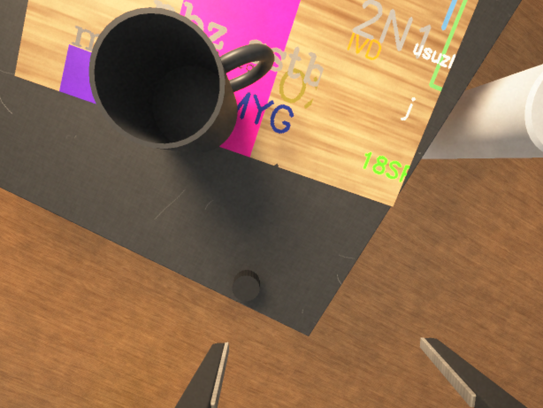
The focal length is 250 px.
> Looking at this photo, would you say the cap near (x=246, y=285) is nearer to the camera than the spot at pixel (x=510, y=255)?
yes
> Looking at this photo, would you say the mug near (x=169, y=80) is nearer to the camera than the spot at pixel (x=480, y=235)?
yes
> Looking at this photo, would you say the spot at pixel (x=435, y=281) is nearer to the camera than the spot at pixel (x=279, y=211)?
no
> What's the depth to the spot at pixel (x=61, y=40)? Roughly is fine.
0.21 m.
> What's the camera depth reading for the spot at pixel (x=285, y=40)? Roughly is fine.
Looks like 0.22 m.
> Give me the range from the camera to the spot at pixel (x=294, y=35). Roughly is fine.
Roughly 0.22 m.
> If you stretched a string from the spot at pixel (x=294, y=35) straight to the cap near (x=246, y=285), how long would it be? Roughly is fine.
About 0.23 m.
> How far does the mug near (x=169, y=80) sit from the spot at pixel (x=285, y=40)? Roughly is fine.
Estimated: 0.11 m.
